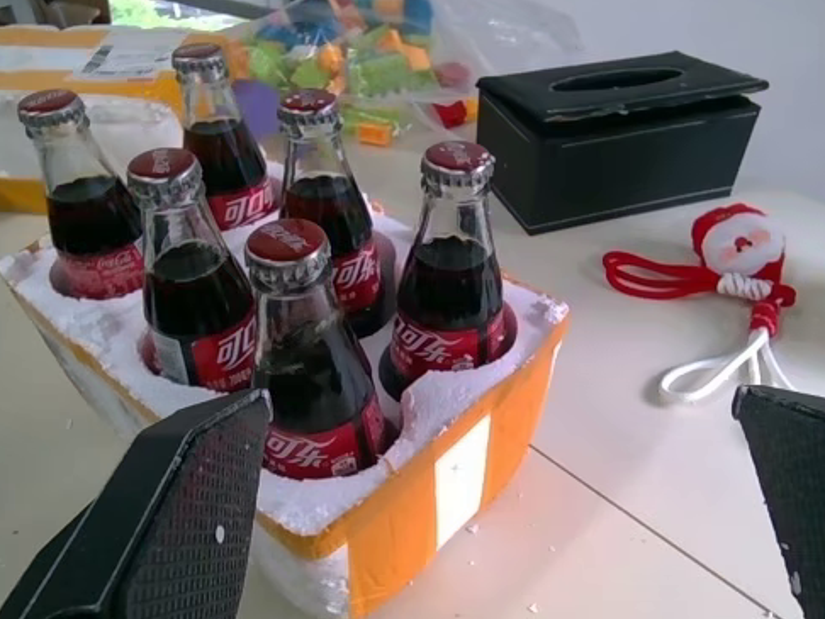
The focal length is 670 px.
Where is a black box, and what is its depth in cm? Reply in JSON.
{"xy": [613, 138], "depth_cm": 52.9}
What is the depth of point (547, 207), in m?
0.550
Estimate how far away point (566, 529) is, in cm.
35.0
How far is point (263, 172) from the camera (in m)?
0.387
